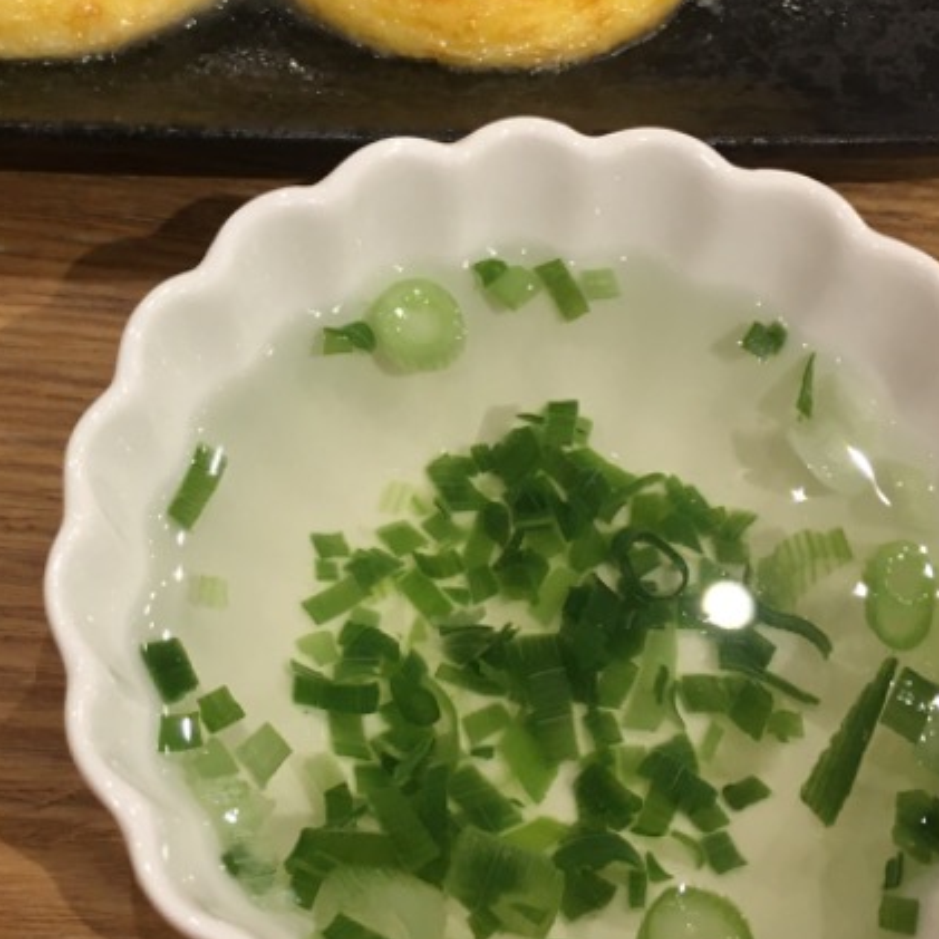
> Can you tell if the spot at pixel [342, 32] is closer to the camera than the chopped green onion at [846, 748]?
no
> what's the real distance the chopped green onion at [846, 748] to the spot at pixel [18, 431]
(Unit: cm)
8.4 cm
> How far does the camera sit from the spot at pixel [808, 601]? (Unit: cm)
21.6 cm
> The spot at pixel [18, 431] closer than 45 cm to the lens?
yes
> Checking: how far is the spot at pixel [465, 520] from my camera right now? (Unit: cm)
22.0 cm
